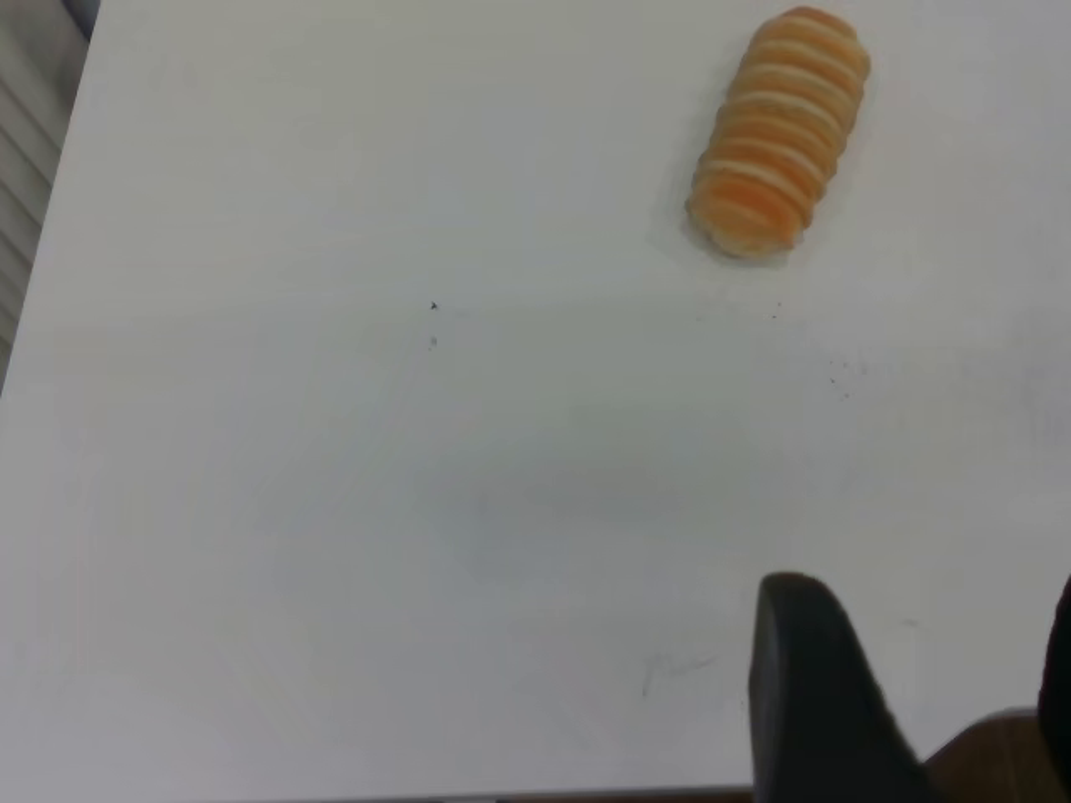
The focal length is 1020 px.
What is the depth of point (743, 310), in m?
0.494
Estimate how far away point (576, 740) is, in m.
0.408
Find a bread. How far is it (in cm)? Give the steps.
Position in the image: (787, 117)
Edge pixels: (719, 110), (837, 157)
Size in pixels = √((837 − 719)² + (157 − 110)²) = 127 px
Physical size ≈ 6.3 cm
Distance = focal length × physical size / size in pixels = 1020 × 6.3 / 127 = 50.6 cm
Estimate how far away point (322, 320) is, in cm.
51.0
